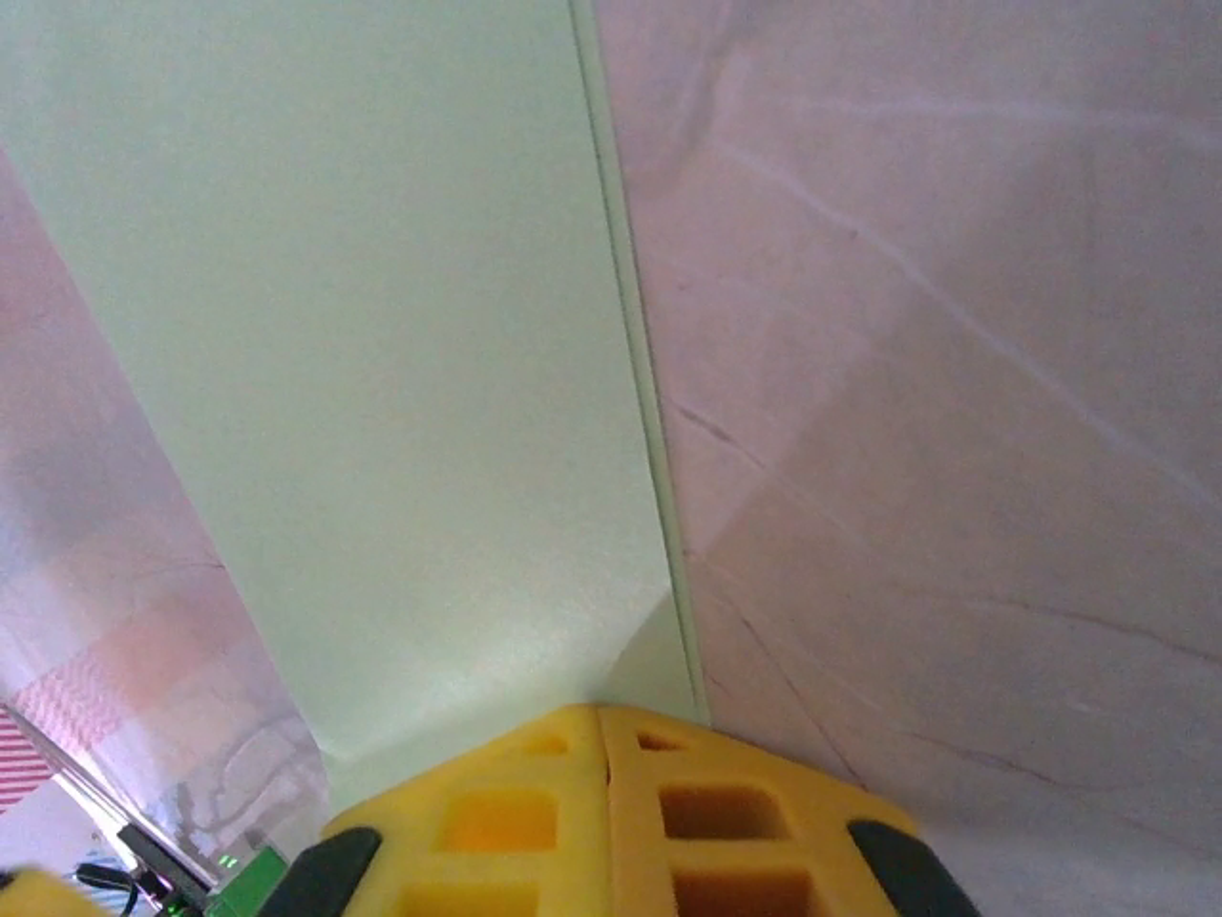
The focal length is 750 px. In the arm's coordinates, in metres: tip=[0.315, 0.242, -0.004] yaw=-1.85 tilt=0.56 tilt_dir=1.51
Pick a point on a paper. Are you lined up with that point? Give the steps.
Paper: at (384, 325)
Going straight down, the gripper lands at: (614, 743)
Error right in the picture ~ -0.028 m
Error up in the picture ~ 0.049 m
Picture right, in the arm's axes = (cos(yaw), sin(yaw)) = (cos(-1.85), sin(-1.85)) = (-0.276, -0.961)
Picture up, in the arm's axes = (-sin(yaw), cos(yaw)) = (0.961, -0.276)
Move = error right * picture right + error up * picture up = -0.028 * (-0.276, -0.961) + 0.049 * (0.961, -0.276) = (0.055, 0.013) m
Goal = tip + move = (0.315, 0.242) + (0.055, 0.013) = (0.370, 0.255) m
Length of the move = sqrt(0.055**2 + 0.013**2) = 0.057 m
Lined up (within 0.02 m)? 0.057 >= 0.02, so no
